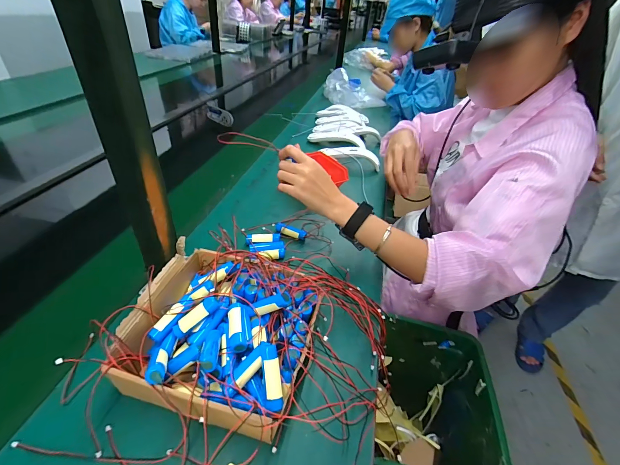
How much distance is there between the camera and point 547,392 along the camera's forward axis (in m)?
1.253

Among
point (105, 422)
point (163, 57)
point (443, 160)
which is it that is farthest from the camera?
point (163, 57)

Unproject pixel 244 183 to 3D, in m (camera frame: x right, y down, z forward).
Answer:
(-0.172, -0.130, 0.789)

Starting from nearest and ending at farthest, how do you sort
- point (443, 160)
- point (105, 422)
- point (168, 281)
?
point (105, 422) → point (168, 281) → point (443, 160)

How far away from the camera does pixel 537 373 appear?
1.323m

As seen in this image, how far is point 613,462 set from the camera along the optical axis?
4.040 feet

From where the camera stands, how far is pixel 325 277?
473 millimetres

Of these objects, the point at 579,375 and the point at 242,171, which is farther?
the point at 579,375

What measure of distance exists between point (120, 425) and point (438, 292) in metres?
0.449

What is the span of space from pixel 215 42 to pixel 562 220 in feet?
7.582

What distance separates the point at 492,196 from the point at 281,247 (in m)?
0.374

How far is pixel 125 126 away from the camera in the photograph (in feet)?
1.133

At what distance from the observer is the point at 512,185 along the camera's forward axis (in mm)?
468

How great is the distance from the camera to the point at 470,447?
58.4 cm

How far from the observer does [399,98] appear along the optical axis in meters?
1.446

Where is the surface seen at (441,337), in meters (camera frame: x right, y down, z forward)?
(0.315, 0.250, 0.719)

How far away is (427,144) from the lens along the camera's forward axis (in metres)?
0.809

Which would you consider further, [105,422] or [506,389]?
[506,389]

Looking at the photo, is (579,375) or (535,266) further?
(579,375)

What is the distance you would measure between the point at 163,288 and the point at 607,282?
134.9cm

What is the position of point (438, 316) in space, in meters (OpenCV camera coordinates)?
(0.307, 0.200, 0.720)

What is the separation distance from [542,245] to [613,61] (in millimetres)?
754

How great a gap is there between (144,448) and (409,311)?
0.580 meters
